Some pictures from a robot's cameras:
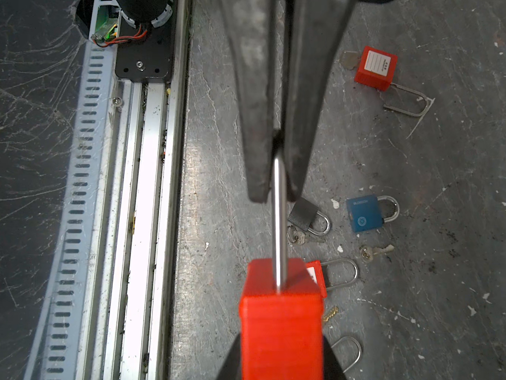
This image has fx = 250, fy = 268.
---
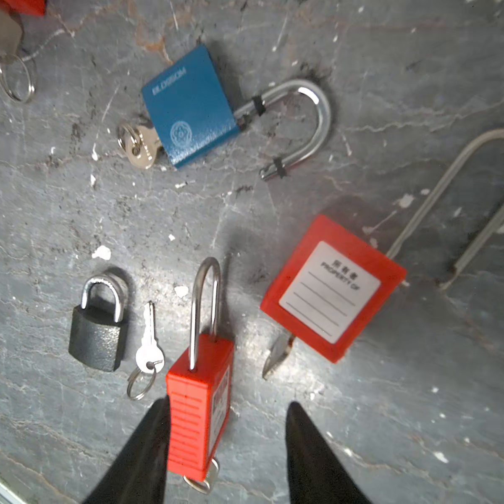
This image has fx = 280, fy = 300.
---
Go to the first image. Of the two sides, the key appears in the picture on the right.
